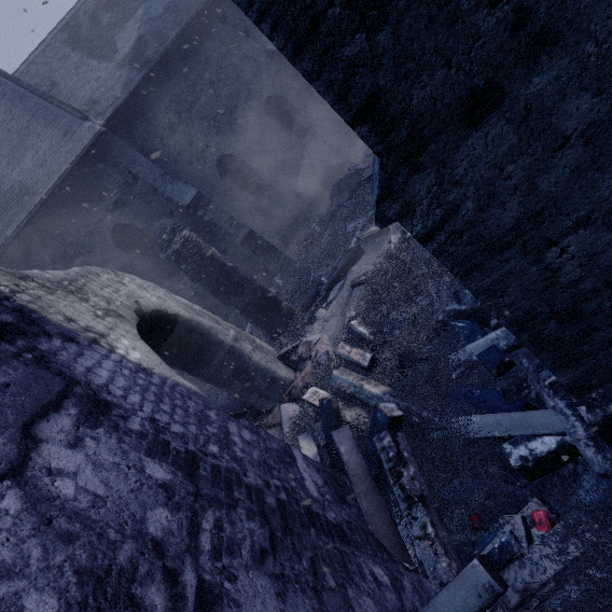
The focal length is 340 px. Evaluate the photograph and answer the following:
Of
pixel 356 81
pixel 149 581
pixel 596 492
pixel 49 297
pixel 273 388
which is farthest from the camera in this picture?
pixel 273 388

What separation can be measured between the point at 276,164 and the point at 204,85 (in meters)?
3.44

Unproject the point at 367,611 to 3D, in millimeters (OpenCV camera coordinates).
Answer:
(365, 1779, 2057)

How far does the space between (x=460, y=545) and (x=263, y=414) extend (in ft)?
14.0

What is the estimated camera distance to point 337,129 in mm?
13333

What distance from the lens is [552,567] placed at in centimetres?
186

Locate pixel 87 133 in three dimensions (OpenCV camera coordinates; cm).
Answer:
(-651, -519, 1037)

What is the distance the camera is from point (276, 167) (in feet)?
41.8

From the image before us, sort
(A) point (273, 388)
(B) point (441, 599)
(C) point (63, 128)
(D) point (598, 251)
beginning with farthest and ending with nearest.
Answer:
(C) point (63, 128)
(A) point (273, 388)
(B) point (441, 599)
(D) point (598, 251)

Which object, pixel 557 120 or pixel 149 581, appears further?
pixel 557 120

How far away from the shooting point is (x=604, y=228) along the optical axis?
1.80m

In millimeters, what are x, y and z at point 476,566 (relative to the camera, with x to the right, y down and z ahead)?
(1086, 1645, 2202)

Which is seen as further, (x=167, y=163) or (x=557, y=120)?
(x=167, y=163)

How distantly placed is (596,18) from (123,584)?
2795 mm

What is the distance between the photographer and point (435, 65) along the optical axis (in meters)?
1.44

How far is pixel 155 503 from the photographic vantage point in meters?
1.73

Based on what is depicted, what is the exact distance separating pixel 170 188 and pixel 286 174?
418 cm

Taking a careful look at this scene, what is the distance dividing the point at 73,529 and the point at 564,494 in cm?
274

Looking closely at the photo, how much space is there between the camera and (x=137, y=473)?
1.80m

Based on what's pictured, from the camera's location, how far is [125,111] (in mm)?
11057

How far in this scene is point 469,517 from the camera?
8.66 ft

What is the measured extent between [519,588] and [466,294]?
2714 millimetres
